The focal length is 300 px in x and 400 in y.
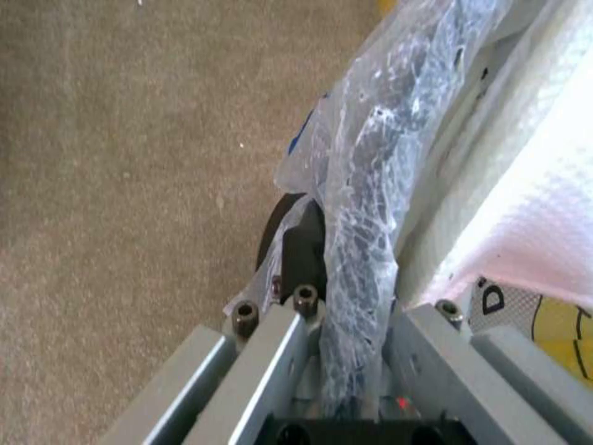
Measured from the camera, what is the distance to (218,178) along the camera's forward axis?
0.424 metres

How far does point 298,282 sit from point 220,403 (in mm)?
49

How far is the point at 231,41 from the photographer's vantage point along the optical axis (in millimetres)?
498

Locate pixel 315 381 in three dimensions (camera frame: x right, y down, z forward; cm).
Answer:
(0.7, 3.8, 9.9)

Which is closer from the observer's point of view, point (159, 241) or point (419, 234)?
point (419, 234)

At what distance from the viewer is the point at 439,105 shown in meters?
0.090

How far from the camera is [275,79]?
50.1 centimetres

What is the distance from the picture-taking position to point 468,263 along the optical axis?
111 millimetres

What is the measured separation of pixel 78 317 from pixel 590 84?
1.384 feet

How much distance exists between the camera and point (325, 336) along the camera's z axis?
99 mm

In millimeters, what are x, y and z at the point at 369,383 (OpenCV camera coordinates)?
(24, 38, 95)

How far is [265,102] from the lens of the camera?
0.483m

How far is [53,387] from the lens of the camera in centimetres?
31.0

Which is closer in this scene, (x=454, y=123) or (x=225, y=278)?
(x=454, y=123)

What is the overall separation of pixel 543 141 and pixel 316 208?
0.082 meters

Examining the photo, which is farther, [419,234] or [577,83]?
[419,234]

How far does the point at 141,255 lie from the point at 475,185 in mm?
369

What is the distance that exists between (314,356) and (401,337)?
0.029 meters

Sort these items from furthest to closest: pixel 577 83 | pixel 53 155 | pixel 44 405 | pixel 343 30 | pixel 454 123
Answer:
pixel 343 30 > pixel 53 155 > pixel 44 405 > pixel 454 123 > pixel 577 83

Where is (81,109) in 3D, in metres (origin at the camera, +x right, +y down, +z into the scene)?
(-0.282, -0.115, 0.394)

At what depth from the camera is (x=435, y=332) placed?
8.4 cm

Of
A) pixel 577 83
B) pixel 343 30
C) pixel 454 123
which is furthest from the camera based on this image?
pixel 343 30

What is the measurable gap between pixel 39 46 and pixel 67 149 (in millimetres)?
125
